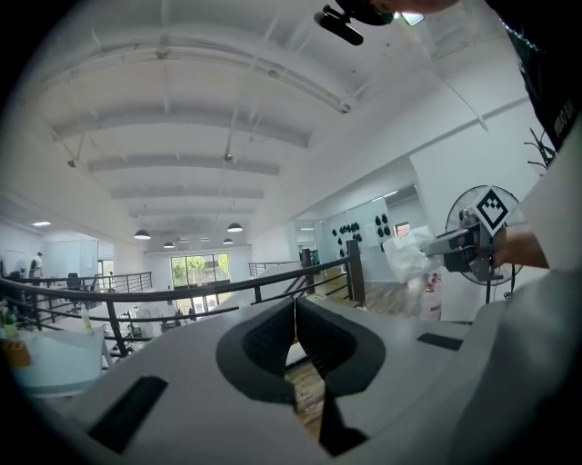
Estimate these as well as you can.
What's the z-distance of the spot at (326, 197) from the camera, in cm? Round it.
252 centimetres
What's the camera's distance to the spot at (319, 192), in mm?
2612 millimetres
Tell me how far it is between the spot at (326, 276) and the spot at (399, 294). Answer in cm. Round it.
240 centimetres
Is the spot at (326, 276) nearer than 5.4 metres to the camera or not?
Yes
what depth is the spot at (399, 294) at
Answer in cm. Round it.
220 centimetres
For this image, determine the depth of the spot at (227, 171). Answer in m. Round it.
3.43 metres
